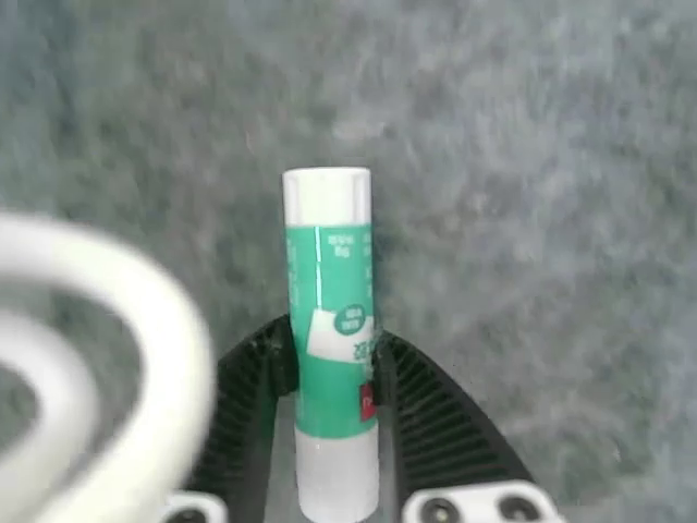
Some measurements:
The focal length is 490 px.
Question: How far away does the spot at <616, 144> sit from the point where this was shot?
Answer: Around 120 mm

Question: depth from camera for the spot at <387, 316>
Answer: Around 124 mm

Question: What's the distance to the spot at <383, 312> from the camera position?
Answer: Around 124 mm

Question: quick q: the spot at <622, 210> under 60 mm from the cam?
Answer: No

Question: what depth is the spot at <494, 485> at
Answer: Around 81 mm

